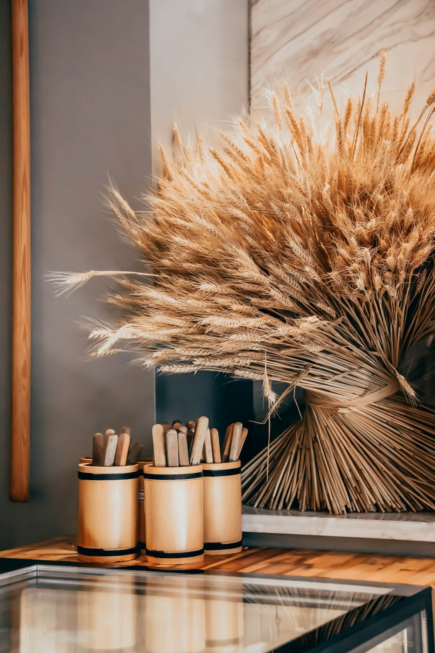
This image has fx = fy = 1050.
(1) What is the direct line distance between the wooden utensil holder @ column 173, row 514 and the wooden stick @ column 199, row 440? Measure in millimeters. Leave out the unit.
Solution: 117
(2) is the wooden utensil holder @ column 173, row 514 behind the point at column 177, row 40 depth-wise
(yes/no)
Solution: no
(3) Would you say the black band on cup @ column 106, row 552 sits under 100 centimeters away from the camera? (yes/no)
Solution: no
